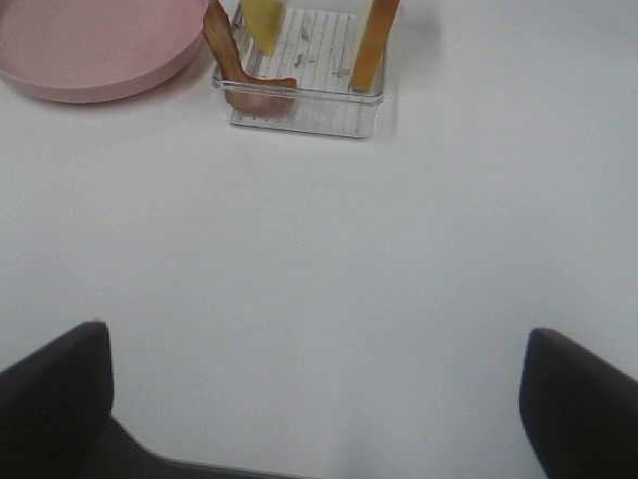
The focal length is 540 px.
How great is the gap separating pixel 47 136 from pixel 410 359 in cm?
32.9

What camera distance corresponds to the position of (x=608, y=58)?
0.508 metres

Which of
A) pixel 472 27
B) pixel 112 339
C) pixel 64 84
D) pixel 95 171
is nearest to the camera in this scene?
pixel 112 339

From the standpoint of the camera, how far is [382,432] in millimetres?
320

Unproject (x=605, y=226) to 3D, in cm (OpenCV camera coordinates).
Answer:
(21.0, -1.0, 40.2)

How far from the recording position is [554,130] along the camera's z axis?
0.455 metres

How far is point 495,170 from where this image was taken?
429 millimetres

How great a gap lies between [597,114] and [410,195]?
191 mm

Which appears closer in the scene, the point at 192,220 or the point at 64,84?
the point at 192,220

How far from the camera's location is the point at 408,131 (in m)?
0.450

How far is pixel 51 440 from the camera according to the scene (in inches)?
3.76

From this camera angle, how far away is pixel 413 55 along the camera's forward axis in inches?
19.87

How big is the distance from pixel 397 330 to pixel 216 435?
0.127 m

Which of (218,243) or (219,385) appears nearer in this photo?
(219,385)

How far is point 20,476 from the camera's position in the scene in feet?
0.283

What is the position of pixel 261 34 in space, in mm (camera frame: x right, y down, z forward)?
(-52, -185, 488)

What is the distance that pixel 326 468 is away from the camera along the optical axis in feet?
1.012

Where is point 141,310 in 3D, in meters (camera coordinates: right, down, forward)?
(-0.115, 0.046, 0.358)

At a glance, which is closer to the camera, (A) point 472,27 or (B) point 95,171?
(B) point 95,171

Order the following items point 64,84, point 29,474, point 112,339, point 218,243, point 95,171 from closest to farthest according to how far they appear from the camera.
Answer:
point 29,474 < point 112,339 < point 218,243 < point 95,171 < point 64,84

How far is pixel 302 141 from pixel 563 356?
0.357 metres

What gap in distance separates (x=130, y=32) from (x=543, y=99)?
37.7cm

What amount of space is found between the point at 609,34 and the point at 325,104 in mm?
314
